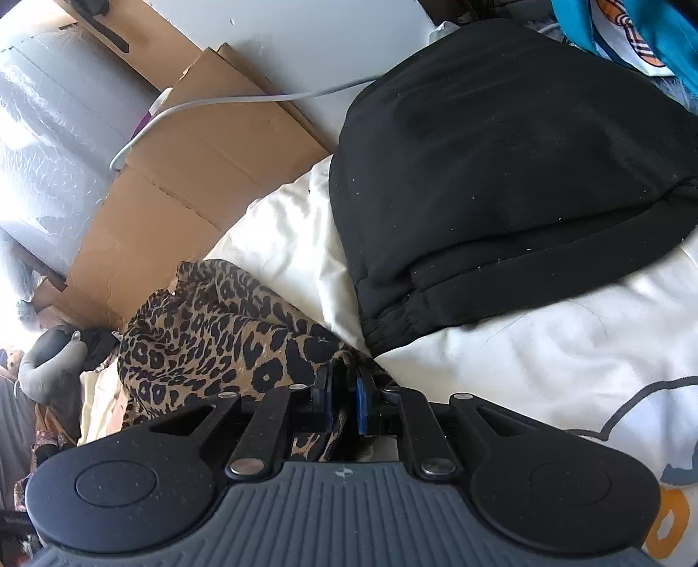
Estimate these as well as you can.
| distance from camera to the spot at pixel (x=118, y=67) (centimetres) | 47.3 |
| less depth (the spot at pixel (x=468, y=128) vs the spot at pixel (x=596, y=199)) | spot at pixel (x=596, y=199) |
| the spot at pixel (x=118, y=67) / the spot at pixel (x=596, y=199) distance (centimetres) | 89.8 |
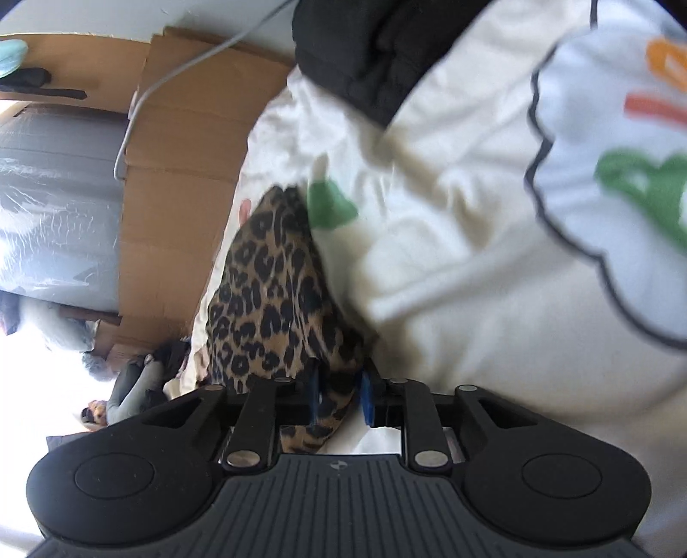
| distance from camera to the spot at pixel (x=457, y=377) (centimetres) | 11.7 |
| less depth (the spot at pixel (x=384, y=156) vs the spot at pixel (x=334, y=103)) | spot at pixel (x=384, y=156) |
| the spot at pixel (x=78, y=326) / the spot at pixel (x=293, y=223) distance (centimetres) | 91.5 |
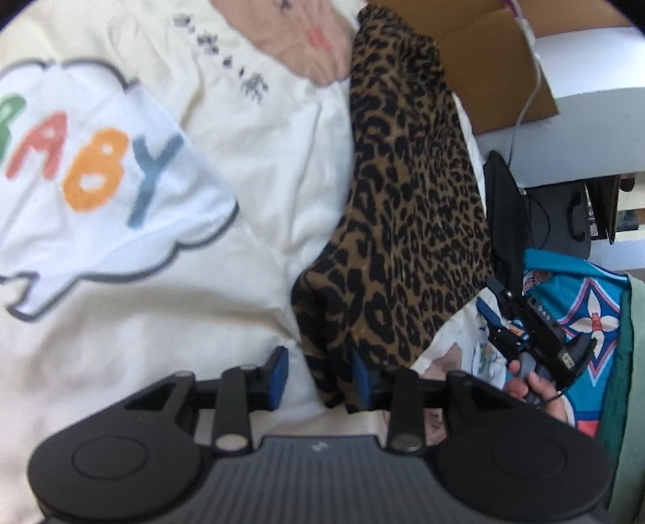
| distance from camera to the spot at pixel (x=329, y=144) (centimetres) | 21.2 |
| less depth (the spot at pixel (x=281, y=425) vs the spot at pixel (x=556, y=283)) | spot at pixel (x=281, y=425) |
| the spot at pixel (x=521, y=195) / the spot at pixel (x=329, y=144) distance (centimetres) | 61.6 |
